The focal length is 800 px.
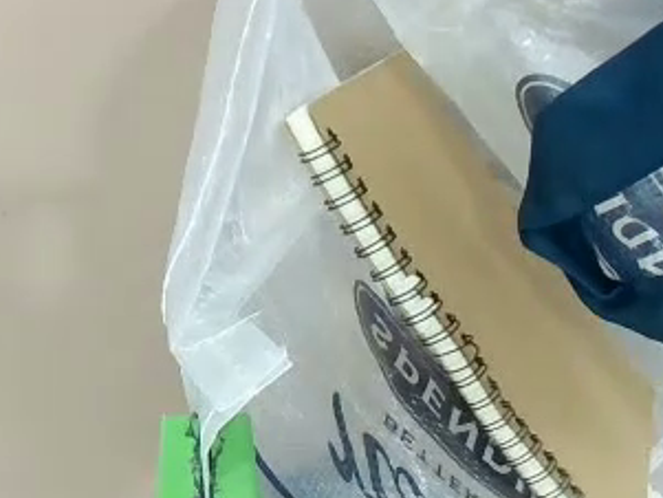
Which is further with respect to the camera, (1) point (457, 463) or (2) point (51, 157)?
(2) point (51, 157)

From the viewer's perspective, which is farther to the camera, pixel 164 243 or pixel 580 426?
pixel 164 243

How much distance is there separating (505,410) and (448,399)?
0.018 metres

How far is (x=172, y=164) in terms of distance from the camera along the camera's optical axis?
34.0cm

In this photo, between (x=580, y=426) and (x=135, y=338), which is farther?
(x=135, y=338)

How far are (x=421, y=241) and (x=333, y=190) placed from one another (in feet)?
0.100

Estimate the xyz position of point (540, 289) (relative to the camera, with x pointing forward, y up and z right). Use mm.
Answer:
(248, -13, 67)

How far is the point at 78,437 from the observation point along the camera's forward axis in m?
0.338

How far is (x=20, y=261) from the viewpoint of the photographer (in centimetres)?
33.0

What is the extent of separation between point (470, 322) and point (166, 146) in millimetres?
169

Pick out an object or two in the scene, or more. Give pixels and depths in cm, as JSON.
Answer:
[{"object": "tan spiral notebook", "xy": [490, 311], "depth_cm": 23.6}]

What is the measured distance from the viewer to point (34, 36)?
0.327 meters

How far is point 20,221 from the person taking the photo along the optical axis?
0.329 m

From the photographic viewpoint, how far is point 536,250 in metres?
0.246

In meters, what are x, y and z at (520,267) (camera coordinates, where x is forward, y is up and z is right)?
(0.246, -0.006, 0.059)

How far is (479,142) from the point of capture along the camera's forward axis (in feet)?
0.810

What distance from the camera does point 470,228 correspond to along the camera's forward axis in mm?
239

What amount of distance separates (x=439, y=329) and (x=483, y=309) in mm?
18
